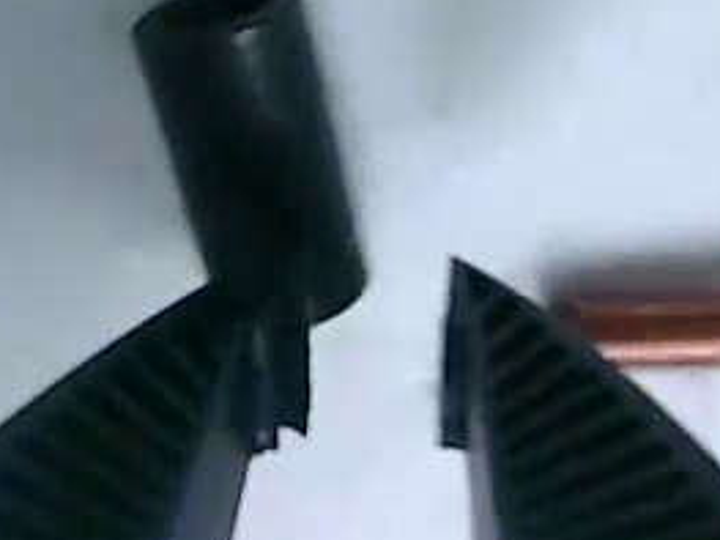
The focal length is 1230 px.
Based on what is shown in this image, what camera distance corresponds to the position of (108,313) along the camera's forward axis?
0.15m

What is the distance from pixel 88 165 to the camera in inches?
5.47

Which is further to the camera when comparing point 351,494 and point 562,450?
point 351,494

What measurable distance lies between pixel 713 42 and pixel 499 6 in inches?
0.90

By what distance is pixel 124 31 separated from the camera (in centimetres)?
13.0

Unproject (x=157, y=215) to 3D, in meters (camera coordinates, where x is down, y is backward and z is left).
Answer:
(-0.006, -0.142, 0.023)

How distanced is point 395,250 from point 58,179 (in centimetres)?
3.9

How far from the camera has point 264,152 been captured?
0.12m

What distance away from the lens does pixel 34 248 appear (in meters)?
0.14

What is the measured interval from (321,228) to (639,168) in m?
0.04

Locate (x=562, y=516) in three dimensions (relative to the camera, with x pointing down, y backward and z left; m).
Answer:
(0.019, -0.098, -0.016)

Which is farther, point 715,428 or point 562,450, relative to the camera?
point 715,428

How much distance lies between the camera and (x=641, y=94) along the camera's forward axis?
0.13 meters

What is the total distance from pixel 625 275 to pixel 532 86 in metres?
0.03

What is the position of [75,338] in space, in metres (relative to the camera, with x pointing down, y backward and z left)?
(0.008, -0.151, 0.034)

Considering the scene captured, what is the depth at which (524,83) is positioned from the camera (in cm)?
13.0

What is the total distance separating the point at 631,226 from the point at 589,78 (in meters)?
0.02

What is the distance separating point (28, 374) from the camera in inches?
6.09

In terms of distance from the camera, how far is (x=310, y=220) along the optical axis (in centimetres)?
13.0
